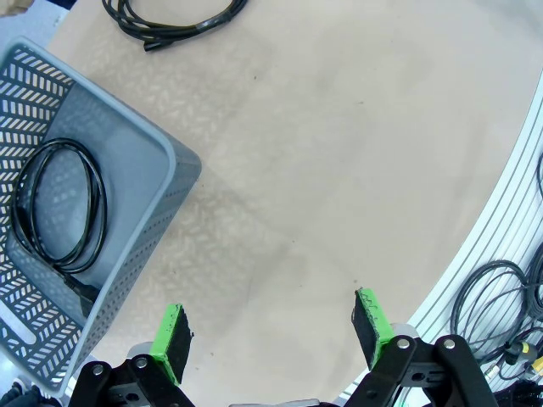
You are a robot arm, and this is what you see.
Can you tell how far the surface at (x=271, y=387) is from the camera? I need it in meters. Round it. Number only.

0.36

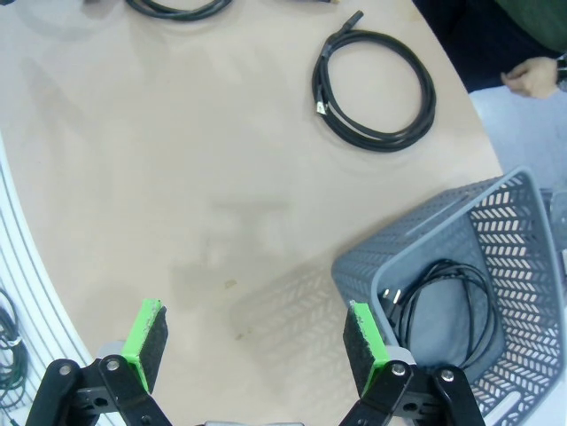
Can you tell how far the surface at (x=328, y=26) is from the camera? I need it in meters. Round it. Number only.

0.35

